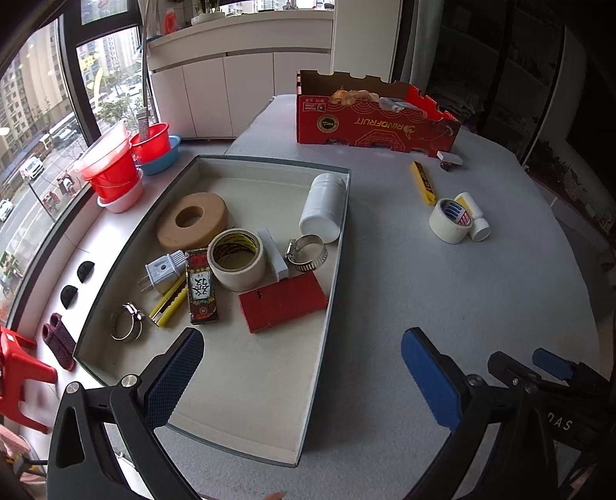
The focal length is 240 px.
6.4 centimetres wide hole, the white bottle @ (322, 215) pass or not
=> Yep.
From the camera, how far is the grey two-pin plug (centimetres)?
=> Roughly 19.3 centimetres.
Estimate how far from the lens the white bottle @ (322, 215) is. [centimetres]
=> Roughly 20.4 centimetres.
